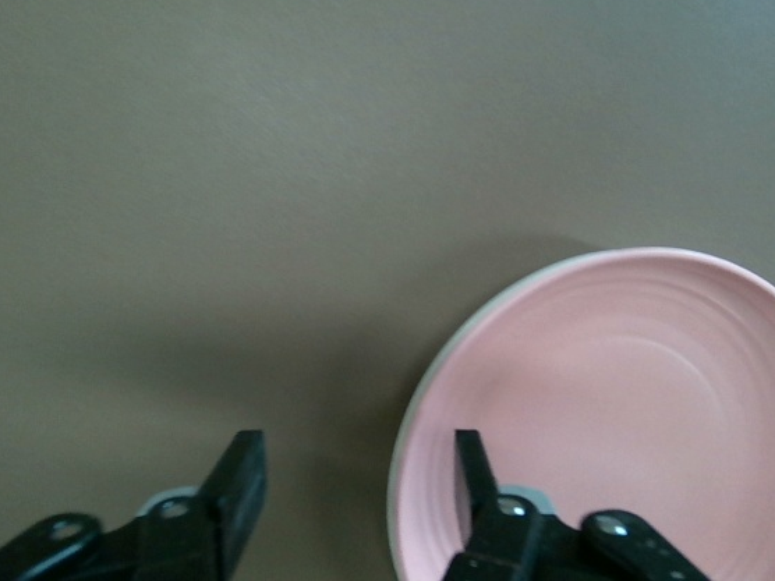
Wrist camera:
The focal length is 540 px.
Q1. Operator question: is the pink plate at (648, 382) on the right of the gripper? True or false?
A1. True.

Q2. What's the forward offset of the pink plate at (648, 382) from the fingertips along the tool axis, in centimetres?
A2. About 6.3 cm along the axis.

